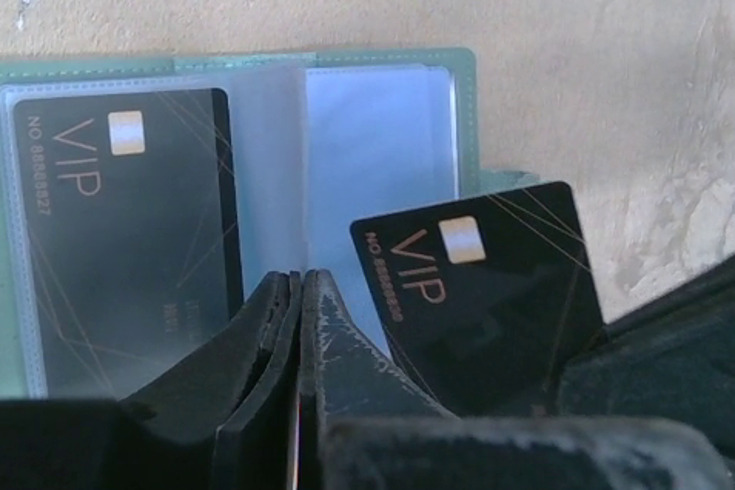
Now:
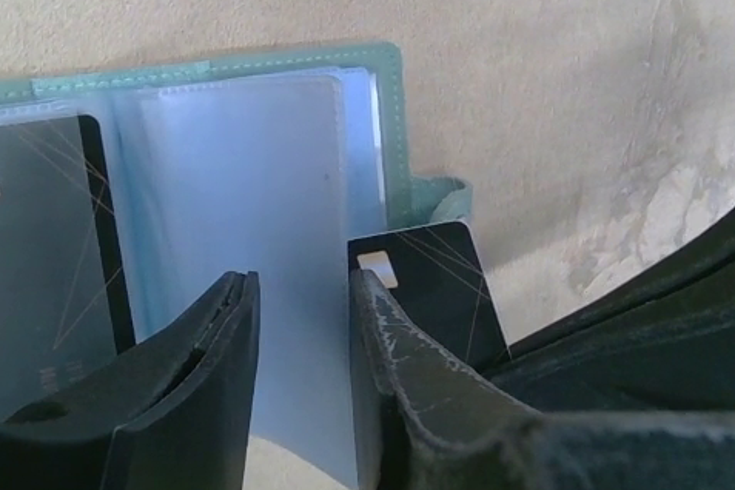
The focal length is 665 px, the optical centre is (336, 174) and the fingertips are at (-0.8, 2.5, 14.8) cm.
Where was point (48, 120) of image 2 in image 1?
[187, 90]
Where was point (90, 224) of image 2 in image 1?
[214, 181]
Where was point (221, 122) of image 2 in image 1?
[324, 103]
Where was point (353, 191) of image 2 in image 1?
[431, 175]
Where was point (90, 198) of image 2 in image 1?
[215, 158]
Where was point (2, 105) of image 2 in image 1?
[151, 76]
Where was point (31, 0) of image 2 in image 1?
out of view
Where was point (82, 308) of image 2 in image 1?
[202, 254]
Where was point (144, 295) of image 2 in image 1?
[253, 247]
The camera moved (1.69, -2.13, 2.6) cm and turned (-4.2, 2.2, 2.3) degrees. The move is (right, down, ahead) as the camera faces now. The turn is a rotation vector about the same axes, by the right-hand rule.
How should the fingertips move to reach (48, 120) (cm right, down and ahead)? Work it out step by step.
Same point in image 1: (187, 90)
Lens distortion: small
With the camera's turn undone = (187, 90) rotated by (4.2, -2.2, -2.3) degrees = (154, 46)
Parallax in x = 154 − 48 = 106 px
Pixels from centre = 154 − 336 = -182 px
Depth = (focal length × move right − pixels from centre × move ahead) / parallax = (665 × 1.69 − (-182) × 2.6) / 106 = (1123.85 − (-473.2)) / 106 = 1597.05 / 106 = 15.1 cm
Right of the camera = (x − centre x) × depth / focal length = (48 − 336) × 15.1 / 665 = -6.5 cm
Down from the camera = (y − centre y) × depth / focal length = (120 − 174) × 15.1 / 665 = -1.2 cm
Offset = (right, down, depth) − fingertips = (-6.5, -1.2, 15.1) − (-0.8, 2.5, 14.8) = (-5.7, -3.7, 0.3) cm
Between the fingers? no
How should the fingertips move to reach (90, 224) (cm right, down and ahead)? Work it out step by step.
Same point in image 1: (214, 181)
Lens distortion: small
With the camera's turn undone = (214, 181) rotated by (4.2, -2.2, -2.3) degrees = (187, 138)
Parallax in x = 187 − 90 = 97 px
Pixels from centre = 187 − 336 = -149 px
Depth = (focal length × move right − pixels from centre × move ahead) / parallax = (665 × 1.69 − (-149) × 2.6) / 97 = (1123.85 − (-387.4)) / 97 = 1511.25 / 97 = 15.6 cm
Right of the camera = (x − centre x) × depth / focal length = (90 − 336) × 15.6 / 665 = -5.8 cm
Down from the camera = (y − centre y) × depth / focal length = (224 − 174) × 15.6 / 665 = 1.2 cm
Offset = (right, down, depth) − fingertips = (-5.8, 1.2, 15.6) − (-0.8, 2.5, 14.8) = (-5.0, -1.3, 0.8) cm
Between the fingers? no
